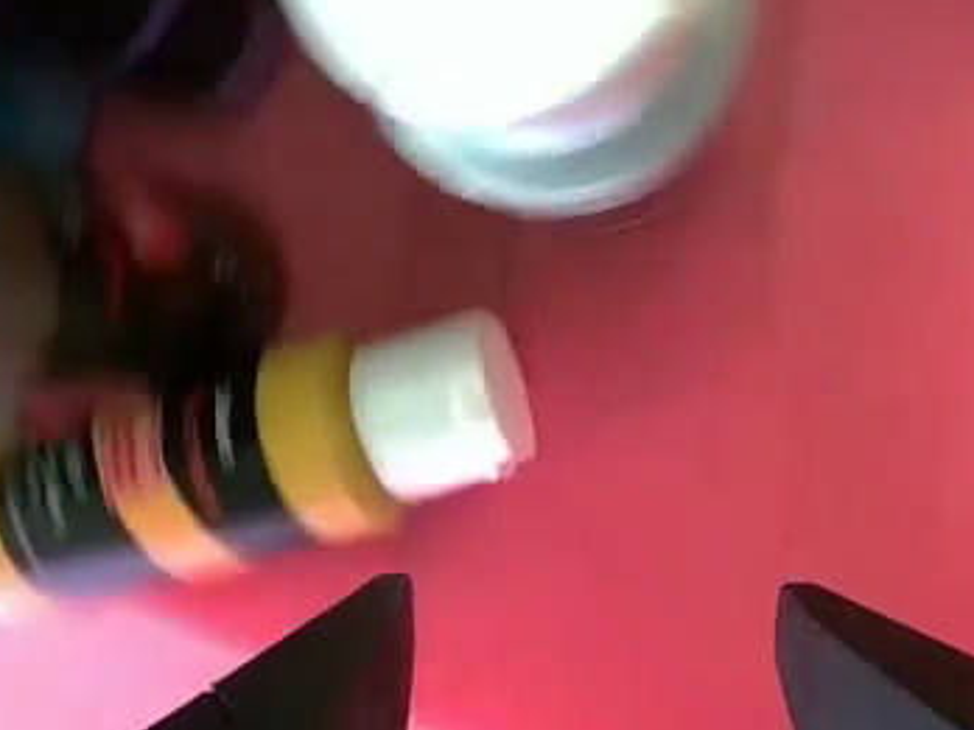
Prompt: Right or left: which way to slide the gripper toward the white cap near (x=440, y=406)?
Response: Left

Prompt: Right or left: which way to slide the gripper toward the ochre paint bottle near (x=242, y=465)?
Response: Left

Prompt: Going by the picture from the wrist, should the gripper shift up or shift down to point at the white cap near (x=440, y=406)?
Response: Up

